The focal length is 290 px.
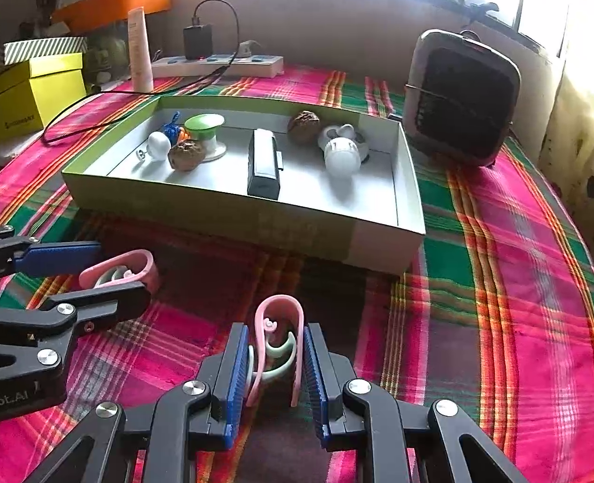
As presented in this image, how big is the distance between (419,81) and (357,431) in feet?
0.96

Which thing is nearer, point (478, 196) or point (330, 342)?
point (330, 342)

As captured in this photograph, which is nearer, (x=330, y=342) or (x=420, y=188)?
(x=330, y=342)

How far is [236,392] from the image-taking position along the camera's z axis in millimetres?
78

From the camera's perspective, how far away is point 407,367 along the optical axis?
0.12 m

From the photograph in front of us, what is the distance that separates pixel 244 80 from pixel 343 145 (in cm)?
28.6

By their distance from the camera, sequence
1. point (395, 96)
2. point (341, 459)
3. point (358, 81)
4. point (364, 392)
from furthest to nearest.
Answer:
point (358, 81), point (395, 96), point (341, 459), point (364, 392)

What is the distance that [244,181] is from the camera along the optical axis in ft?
0.68

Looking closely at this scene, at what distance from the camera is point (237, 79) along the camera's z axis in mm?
400

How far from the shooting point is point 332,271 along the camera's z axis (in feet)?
0.52

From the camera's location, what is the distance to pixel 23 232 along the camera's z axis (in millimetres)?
160

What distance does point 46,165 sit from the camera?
0.23 meters

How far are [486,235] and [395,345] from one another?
0.13 meters

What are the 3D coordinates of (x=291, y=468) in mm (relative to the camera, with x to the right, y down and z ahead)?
(0, 91, 90)

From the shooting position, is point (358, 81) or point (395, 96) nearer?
point (395, 96)

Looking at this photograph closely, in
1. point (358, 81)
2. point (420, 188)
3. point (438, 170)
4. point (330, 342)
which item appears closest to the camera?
point (330, 342)

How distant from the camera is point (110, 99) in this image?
0.36 meters

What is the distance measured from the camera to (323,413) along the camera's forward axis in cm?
6.9

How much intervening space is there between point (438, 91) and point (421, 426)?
0.28m

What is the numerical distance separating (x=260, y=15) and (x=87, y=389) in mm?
686

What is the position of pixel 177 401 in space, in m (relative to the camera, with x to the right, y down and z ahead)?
(-0.032, 0.044, 0.066)

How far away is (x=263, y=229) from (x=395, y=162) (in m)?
0.14

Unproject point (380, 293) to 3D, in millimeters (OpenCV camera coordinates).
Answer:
(46, 28, 152)
